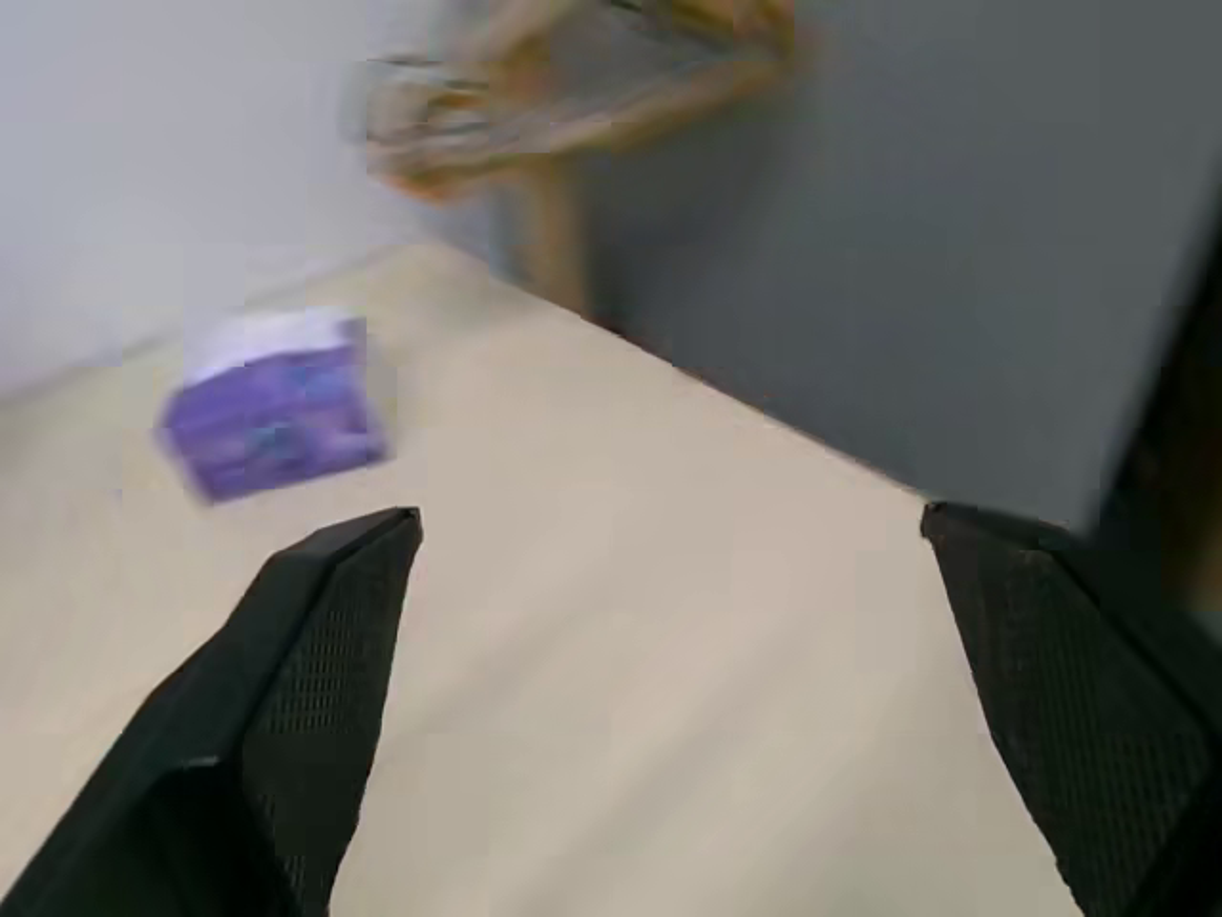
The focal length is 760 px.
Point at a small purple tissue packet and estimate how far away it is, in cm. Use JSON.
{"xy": [273, 409], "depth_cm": 43.9}
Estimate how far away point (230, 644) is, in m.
0.067
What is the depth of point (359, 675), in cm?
8.1
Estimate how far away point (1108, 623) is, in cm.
6.8
